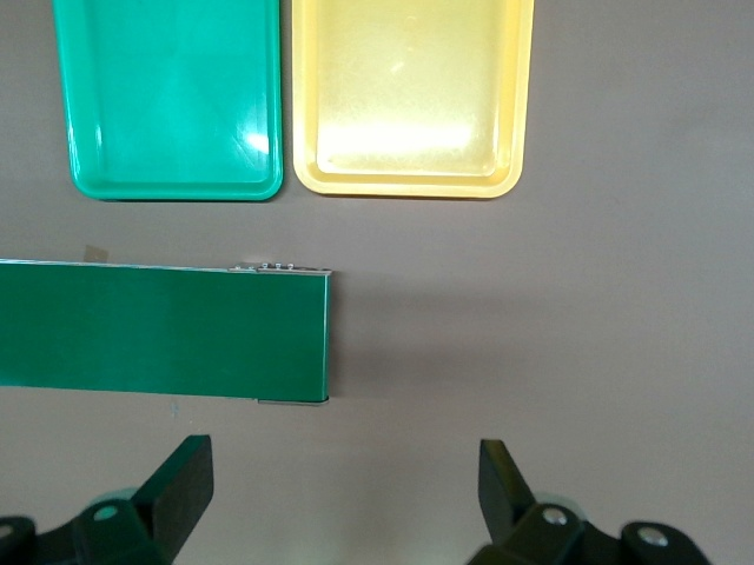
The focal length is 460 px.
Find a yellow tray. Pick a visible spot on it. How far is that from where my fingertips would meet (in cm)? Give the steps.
Where the fingertips would meet: pixel (349, 450), depth ≈ 16.4 cm
Yellow tray: pixel (409, 87), depth ≈ 53.8 cm
Forward = object depth - fingertip depth = 53.8 - 16.4 = 37.4 cm
Right of the fingertips ≈ 4.6 cm
Down from the fingertips ≈ -29.3 cm
Straight-line distance = √(forward² + right² + down²) = √(37.4² + 4.6² + (-29.3)²) = 47.7 cm
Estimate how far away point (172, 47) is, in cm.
53.5
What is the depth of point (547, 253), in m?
0.568
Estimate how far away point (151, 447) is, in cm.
62.0
